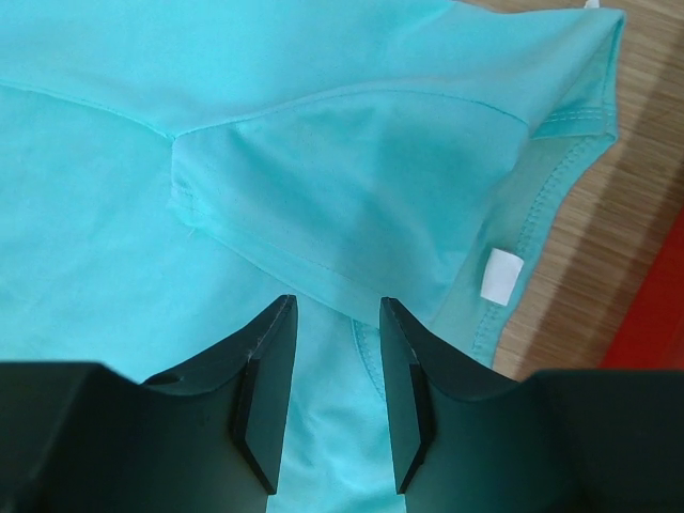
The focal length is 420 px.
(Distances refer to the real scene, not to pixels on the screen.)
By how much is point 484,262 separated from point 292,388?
0.13m

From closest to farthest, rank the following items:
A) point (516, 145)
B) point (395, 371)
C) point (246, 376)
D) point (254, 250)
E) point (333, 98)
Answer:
1. point (246, 376)
2. point (395, 371)
3. point (516, 145)
4. point (333, 98)
5. point (254, 250)

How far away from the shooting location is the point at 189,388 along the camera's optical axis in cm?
6.6

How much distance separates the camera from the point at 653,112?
0.676 feet

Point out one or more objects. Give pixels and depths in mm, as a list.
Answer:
- shirt [321, 160]: 225 mm

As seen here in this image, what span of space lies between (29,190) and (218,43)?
0.14 m

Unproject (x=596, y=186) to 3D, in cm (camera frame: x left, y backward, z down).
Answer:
(-12.9, -21.2, -3.6)

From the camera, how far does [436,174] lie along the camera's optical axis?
20.7 centimetres

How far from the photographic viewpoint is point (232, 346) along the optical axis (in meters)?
0.10

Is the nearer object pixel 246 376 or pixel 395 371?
pixel 246 376

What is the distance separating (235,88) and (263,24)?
0.04 meters

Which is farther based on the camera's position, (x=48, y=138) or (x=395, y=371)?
(x=48, y=138)

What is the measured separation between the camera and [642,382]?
3.5 centimetres

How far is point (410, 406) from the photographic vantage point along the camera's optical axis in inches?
3.23

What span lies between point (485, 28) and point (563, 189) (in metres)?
0.09

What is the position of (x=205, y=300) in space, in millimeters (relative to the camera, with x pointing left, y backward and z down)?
(80, -242, 26)

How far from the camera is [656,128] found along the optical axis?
20.6 cm

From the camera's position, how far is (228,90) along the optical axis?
22.9cm
